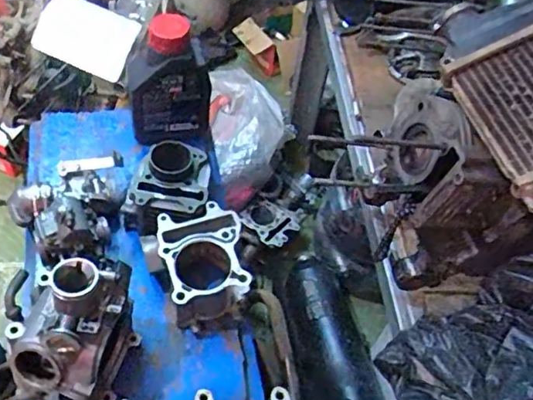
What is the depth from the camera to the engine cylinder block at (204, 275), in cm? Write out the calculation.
Edge pixels: (164, 213), (193, 331)
True span parallel to the image plane ≈ 15.1 cm
Span in the image = sqrt((193 - 164)^2 + (331 - 213)^2) = 122 px
Focal length ≈ 560 px
Depth = focal length * true span / span in the image = 560 * 15.1 / 122 = 69.3 cm
